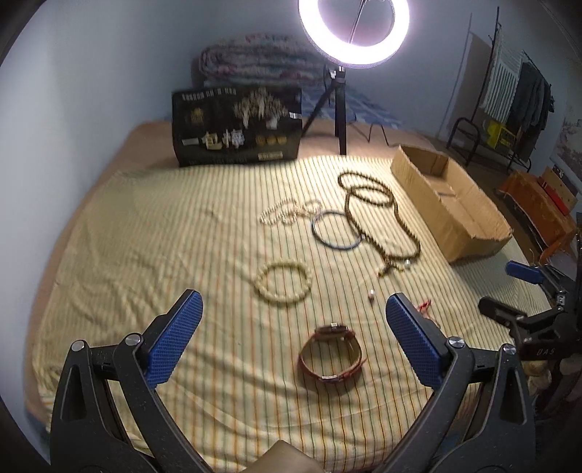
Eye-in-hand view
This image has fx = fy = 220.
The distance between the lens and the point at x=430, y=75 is 134.3 centimeters.
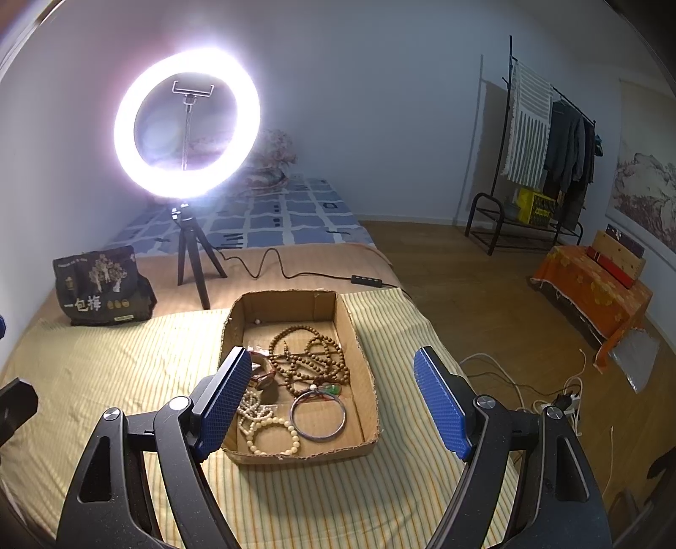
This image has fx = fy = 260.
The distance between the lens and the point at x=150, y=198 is 102.9 centimeters.
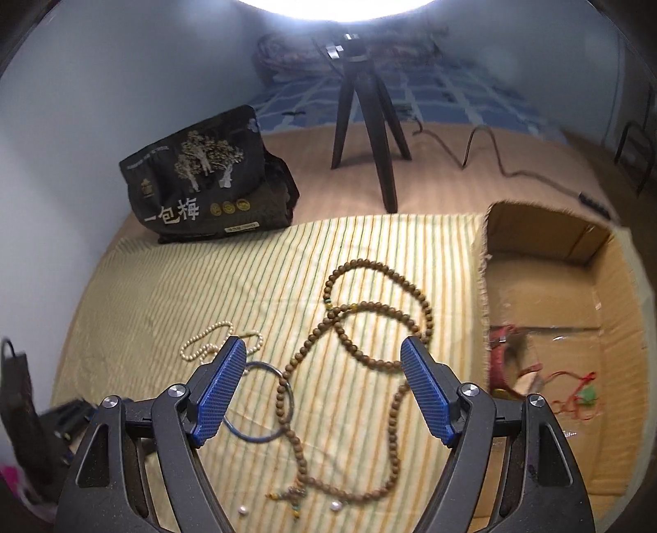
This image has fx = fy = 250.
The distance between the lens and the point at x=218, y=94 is 64.9 centimeters.
